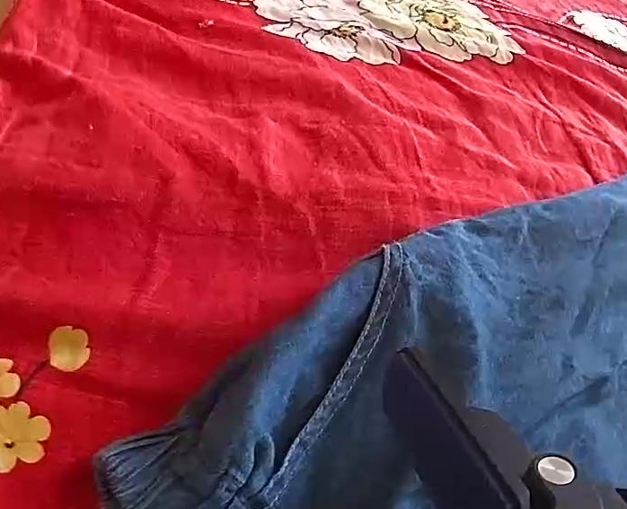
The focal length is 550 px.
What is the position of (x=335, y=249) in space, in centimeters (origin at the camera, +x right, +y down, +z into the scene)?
(0.9, -0.2, 23.3)

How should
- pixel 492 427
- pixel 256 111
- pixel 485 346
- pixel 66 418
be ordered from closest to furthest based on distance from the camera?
pixel 492 427
pixel 66 418
pixel 485 346
pixel 256 111

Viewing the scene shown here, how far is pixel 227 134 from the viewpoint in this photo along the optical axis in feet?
0.813

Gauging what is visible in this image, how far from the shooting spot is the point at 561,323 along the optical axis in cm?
22.4

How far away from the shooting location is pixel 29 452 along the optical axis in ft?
0.531

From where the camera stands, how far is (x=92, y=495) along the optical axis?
0.161 meters

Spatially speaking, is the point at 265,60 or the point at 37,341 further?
the point at 265,60

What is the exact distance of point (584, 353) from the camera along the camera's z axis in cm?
21.9

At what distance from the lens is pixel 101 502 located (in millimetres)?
156

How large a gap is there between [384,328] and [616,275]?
0.471 ft

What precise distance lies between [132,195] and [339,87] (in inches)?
5.33

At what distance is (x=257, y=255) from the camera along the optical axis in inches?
8.76

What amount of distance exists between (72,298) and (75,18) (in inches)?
7.86

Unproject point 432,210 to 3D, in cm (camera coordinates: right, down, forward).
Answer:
(5.6, -1.9, 25.6)

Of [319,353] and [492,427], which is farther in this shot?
[319,353]

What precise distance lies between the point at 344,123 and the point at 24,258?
168 mm

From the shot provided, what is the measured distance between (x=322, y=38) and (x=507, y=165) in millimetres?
146

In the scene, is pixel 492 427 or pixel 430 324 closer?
pixel 492 427

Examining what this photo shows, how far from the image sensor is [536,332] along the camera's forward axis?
216mm

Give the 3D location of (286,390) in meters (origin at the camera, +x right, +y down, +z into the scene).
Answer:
(-0.007, 0.043, 0.171)

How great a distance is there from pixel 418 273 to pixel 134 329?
10.8cm

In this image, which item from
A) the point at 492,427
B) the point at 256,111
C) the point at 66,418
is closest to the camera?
the point at 492,427

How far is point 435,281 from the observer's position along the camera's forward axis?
0.206 meters
